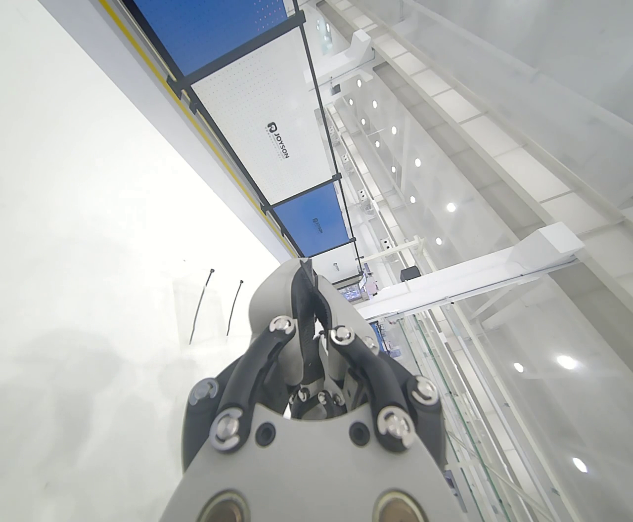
[request] Check: the point at (106, 390) nearer than 0.072 m to camera?
[reply] No.
[request] Please tell me whether the point at (171, 342) or the point at (280, 135) is farther from the camera.
[reply] The point at (280, 135) is farther.
[request] Tell me if the point at (362, 160) is beyond 4 m from the camera.
[reply] Yes.
[request] depth from camera for the point at (548, 244)
[reply] It's 1.98 m away.
[request] How far is the point at (568, 180) from me, looking through this camera?
[reply] Looks like 2.23 m.
[request] how far away is the point at (171, 342) from the point at (280, 135)
[reply] Best guess: 1.56 m.
[request] What's the depth to the point at (274, 336)?
[reply] It's roughly 0.09 m from the lens.
